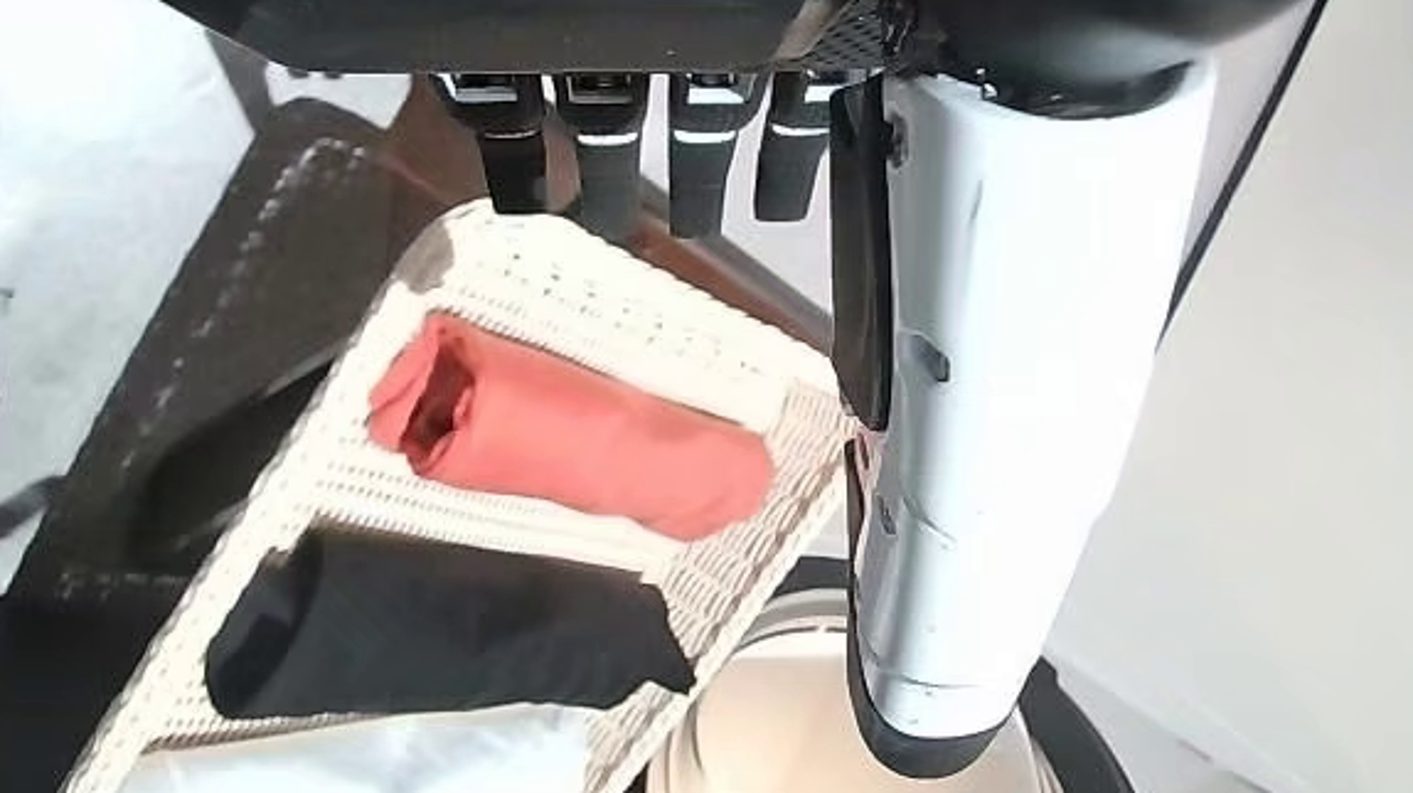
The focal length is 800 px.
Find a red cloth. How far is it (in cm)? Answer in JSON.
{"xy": [569, 437], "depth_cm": 36.3}
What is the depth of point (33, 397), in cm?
55.8
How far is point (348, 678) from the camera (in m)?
0.352
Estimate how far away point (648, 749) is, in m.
0.531
